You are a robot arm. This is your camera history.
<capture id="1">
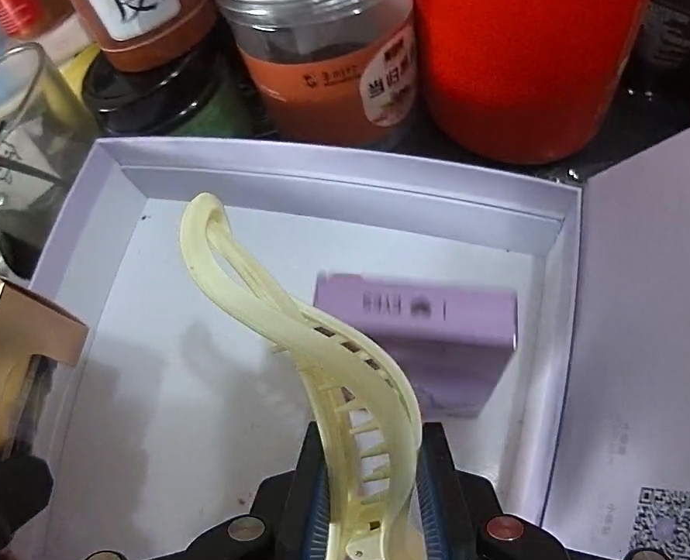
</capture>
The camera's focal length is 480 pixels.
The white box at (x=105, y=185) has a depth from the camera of 8.7 inches.
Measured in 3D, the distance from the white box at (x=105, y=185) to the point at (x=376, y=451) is 7.8 inches.
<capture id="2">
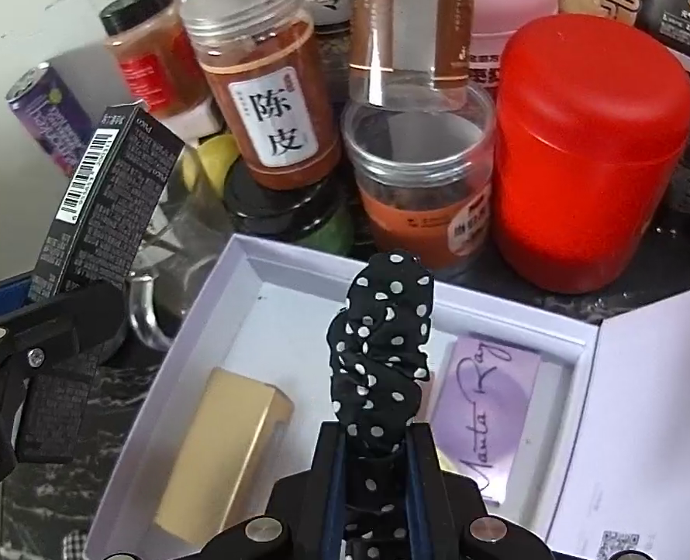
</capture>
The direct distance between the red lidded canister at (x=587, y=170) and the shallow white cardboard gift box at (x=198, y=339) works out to 9.3 inches.
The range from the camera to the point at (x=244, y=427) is 9.7 inches.
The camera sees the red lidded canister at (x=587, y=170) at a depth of 7.6 inches.
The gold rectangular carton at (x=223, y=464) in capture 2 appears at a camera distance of 9.4 inches.
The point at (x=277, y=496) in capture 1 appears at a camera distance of 3.5 inches.
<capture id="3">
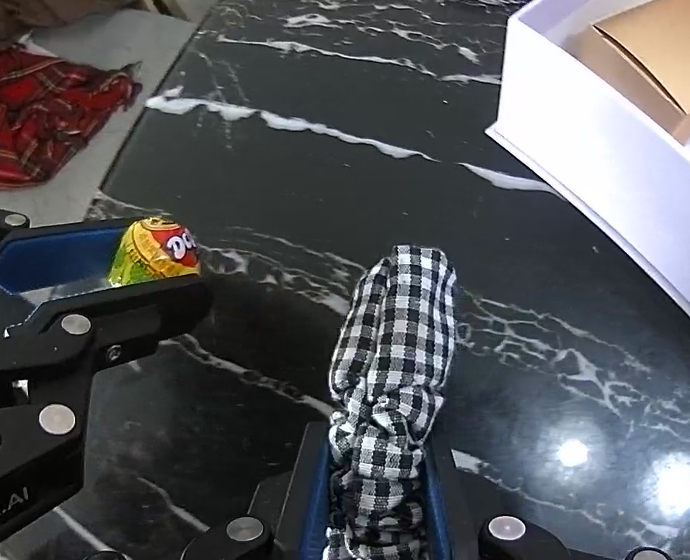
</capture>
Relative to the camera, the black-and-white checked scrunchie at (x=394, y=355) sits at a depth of 4.3 inches.
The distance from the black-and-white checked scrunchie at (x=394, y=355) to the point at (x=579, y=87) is 3.3 inches.
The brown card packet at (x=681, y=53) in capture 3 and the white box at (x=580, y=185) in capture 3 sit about 2.4 inches from each other.
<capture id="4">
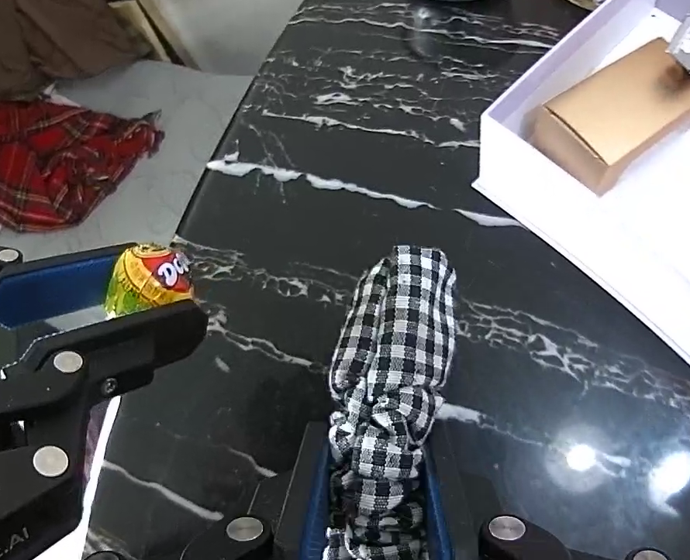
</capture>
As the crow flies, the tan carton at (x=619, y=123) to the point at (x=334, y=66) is 7.0 inches.
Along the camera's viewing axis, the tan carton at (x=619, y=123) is 7.2 inches out.
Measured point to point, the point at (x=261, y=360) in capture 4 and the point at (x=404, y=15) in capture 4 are 9.6 inches apart.
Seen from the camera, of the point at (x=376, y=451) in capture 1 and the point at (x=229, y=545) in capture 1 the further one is the point at (x=376, y=451) in capture 1.
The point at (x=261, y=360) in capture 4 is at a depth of 9.0 inches.
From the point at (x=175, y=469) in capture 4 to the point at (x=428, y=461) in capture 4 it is 6.8 inches.
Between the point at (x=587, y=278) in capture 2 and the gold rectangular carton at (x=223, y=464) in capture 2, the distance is 9.4 inches.
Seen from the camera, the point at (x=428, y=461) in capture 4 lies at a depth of 3.8 inches.
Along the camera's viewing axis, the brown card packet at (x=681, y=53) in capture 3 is 4.5 inches out.
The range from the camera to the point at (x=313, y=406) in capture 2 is 11.2 inches.
